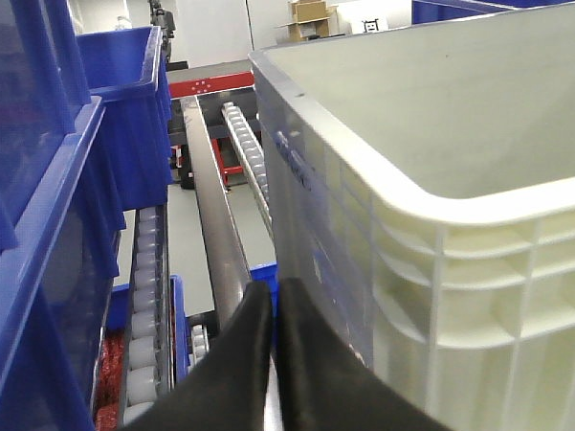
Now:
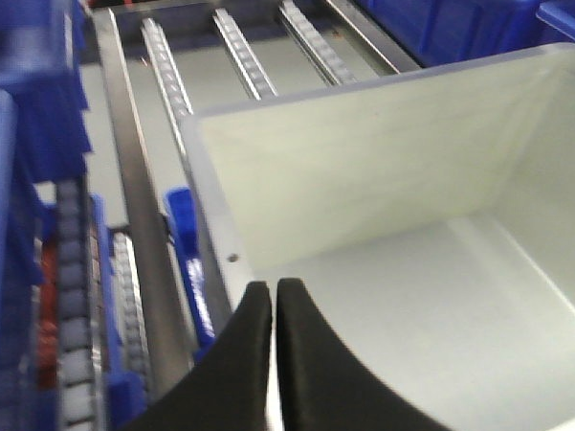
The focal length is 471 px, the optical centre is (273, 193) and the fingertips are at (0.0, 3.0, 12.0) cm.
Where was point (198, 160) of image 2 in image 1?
[267, 69]
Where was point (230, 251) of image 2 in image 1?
[298, 93]
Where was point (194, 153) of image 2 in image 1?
[263, 66]
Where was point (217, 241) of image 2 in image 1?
[283, 93]
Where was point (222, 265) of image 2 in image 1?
[291, 103]
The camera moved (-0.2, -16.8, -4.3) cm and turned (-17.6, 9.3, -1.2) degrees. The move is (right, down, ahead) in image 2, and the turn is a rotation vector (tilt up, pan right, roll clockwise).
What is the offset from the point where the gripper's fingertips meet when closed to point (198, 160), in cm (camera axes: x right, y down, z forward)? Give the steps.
Same point in image 1: (267, 69)
Lens distortion: small
Corrected for the turn = (267, 69) rotated by (17.6, -9.3, 1.2) degrees = (187, -110)
Shift in y = -110 − 160 = -270 px
Pixels from centre = -110 − 193 = -303 px
Depth = (focal length × move down − pixels from centre × move ahead) / shift = (471 × (-16.8) − (-303) × (-4.3)) / (-270) = (-7912.8 − 1302.9) / (-270) = -9215.7 / (-270) = 34.1 cm
Right of the camera = (x − centre x) × depth / focal length = (198 − 273) × 34.1 / 471 = -5.4 cm
Down from the camera = (y − centre y) × depth / focal length = (160 − 193) × 34.1 / 471 = -2.4 cm
From the fingertips = (right, down, depth) − fingertips = (-5.4, -2.4, 34.1) − (0.0, 3.0, 12.0) = (-5.4, -5.4, 22.1) cm
Between the fingers? no
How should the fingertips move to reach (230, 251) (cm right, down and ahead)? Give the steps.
Same point in image 1: (298, 93)
Lens distortion: small
Corrected for the turn = (298, 93) rotated by (17.6, -9.3, 1.2) degrees = (223, -76)
Shift in y = -76 − 251 = -327 px
Pixels from centre = -76 − 193 = -269 px
Depth = (focal length × move down − pixels from centre × move ahead) / shift = (471 × (-16.8) − (-269) × (-4.3)) / (-327) = (-7912.8 − 1156.7) / (-327) = -9069.5 / (-327) = 27.7 cm
Right of the camera = (x − centre x) × depth / focal length = (230 − 273) × 27.7 / 471 = -2.5 cm
Down from the camera = (y − centre y) × depth / focal length = (251 − 193) × 27.7 / 471 = 3.4 cm
From the fingertips = (right, down, depth) − fingertips = (-2.5, 3.4, 27.7) − (0.0, 3.0, 12.0) = (-2.5, 0.4, 15.7) cm
Between the fingers? no
